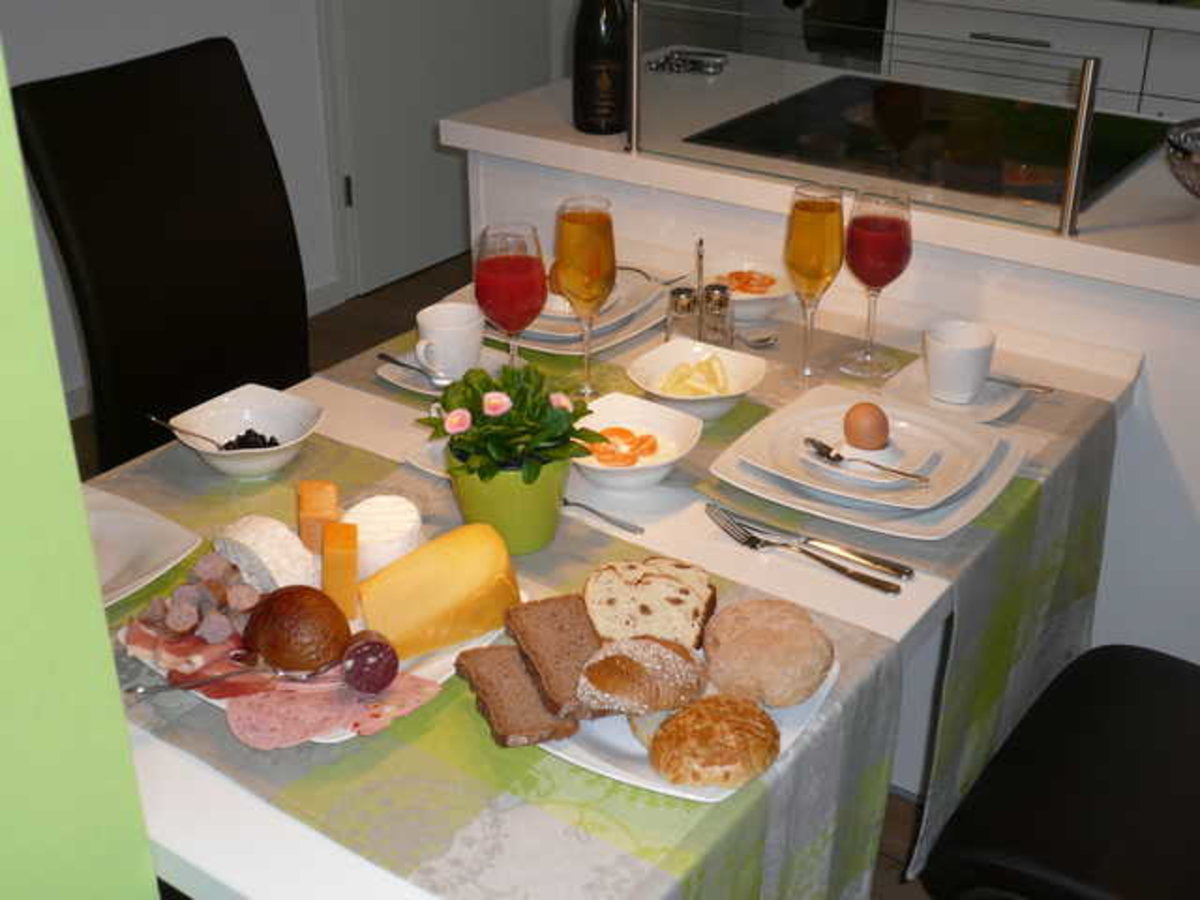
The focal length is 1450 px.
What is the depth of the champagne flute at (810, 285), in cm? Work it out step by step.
Edges: (810, 186), (810, 376)
True size parallel to the image plane ≈ 21.6 cm
Size in pixels = 376 − 186 = 190 px
Depth = focal length × true size ÷ size in pixels = 1450 × 21.6 ÷ 190 = 164.8 cm
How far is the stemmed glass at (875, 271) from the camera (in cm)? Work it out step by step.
Edges: (880, 195), (875, 379)
True size parallel to the image plane ≈ 21.5 cm
Size in pixels = √((880 − 875)² + (379 − 195)²) = 184 px
Depth = focal length × true size ÷ size in pixels = 1450 × 21.5 ÷ 184 = 169.4 cm
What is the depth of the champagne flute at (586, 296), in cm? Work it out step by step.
Edges: (603, 199), (584, 395)
True size parallel to the image plane ≈ 22.0 cm
Size in pixels = √((603 − 584)² + (395 − 199)²) = 197 px
Depth = focal length × true size ÷ size in pixels = 1450 × 22.0 ÷ 197 = 161.9 cm
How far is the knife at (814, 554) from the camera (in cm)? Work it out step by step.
Edges: (705, 512), (899, 594)
True size parallel to the image plane ≈ 19.6 cm
Size in pixels = √((899 − 705)² + (594 − 512)²) = 211 px
Depth = focal length × true size ÷ size in pixels = 1450 × 19.6 ÷ 211 = 134.7 cm
